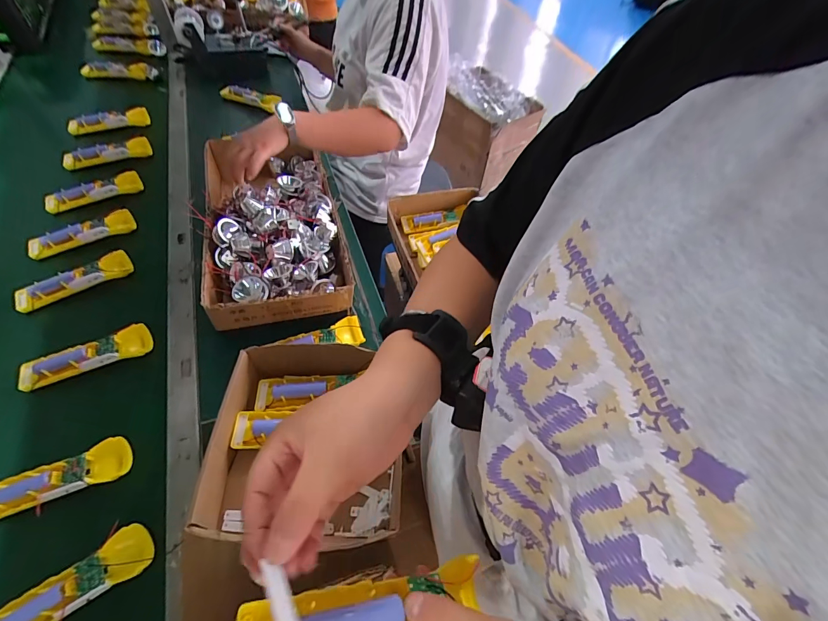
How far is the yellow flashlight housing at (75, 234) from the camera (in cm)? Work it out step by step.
Edge pixels: (27, 250), (133, 218)
Actual size ≈ 20.4 cm
Size in the image = √((133 − 27)² + (250 − 218)²) = 111 px
Focal length ≈ 370 px
Distance from the camera = focal length × actual size / size in the image = 370 × 20.4 / 111 = 68.0 cm
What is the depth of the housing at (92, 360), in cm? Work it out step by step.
Edge pixels: (17, 380), (151, 335)
Actual size ≈ 21.0 cm
Size in the image = √((151 − 17)² + (380 − 335)²) = 141 px
Distance from the camera = focal length × actual size / size in the image = 370 × 21.0 / 141 = 55.1 cm
